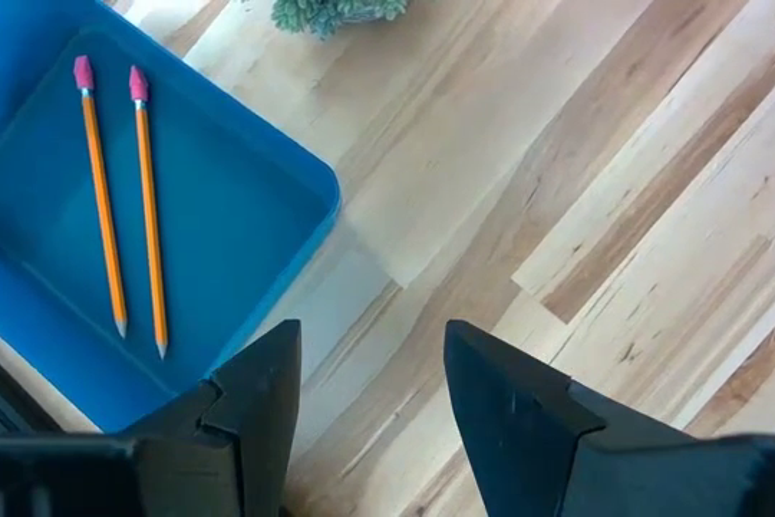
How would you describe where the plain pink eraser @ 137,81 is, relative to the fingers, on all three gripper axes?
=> Left by 152 mm, then up by 64 mm, then forward by 249 mm
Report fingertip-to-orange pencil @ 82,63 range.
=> 333 mm
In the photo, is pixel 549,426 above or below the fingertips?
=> Below
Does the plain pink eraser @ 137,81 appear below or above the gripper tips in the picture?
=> Above
